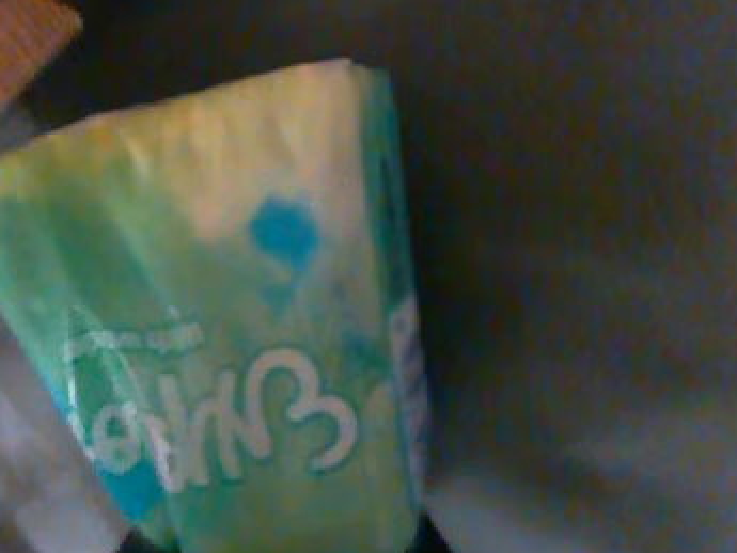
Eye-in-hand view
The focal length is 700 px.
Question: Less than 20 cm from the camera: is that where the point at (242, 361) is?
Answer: Yes.

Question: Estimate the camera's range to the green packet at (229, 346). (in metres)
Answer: Approximately 0.07 m.

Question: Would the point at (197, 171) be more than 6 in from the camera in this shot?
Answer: No.

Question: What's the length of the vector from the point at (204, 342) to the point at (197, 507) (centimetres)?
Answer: Approximately 2 cm.

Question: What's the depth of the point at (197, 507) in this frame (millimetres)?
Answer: Approximately 73 mm.

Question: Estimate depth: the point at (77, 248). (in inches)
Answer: Approximately 3 in.

